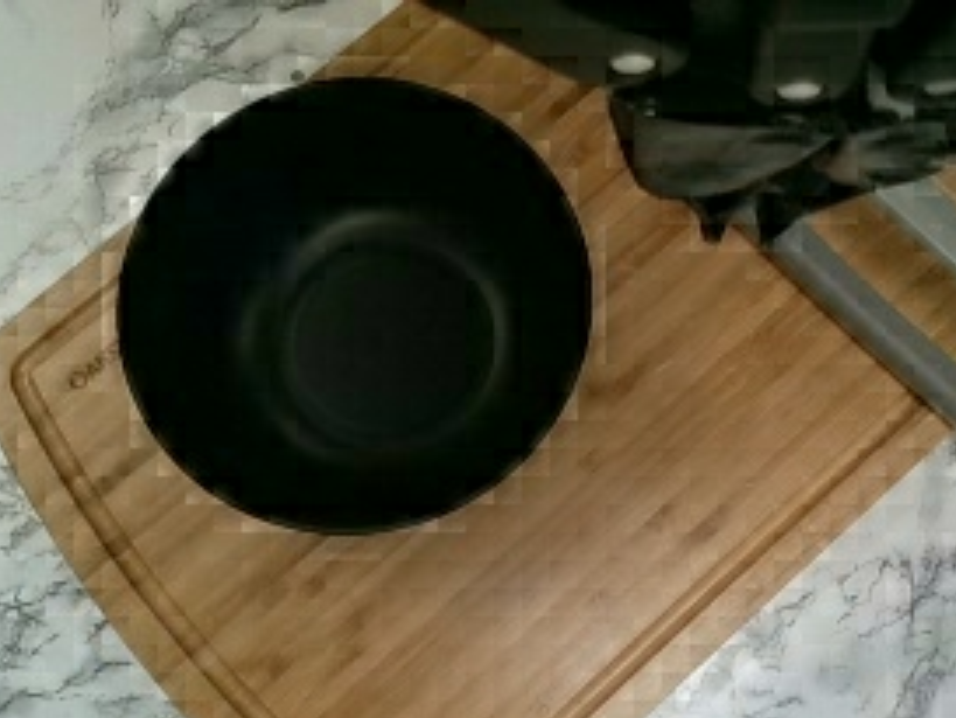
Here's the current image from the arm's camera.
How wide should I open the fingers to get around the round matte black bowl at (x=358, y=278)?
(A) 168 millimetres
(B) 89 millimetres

A

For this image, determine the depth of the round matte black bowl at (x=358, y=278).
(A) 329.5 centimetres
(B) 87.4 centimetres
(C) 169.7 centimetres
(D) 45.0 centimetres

D

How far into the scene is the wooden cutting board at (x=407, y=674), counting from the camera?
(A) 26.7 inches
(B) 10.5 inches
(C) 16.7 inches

C

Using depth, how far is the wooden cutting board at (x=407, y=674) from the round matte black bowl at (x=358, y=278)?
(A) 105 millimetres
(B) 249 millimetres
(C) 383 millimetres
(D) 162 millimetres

D

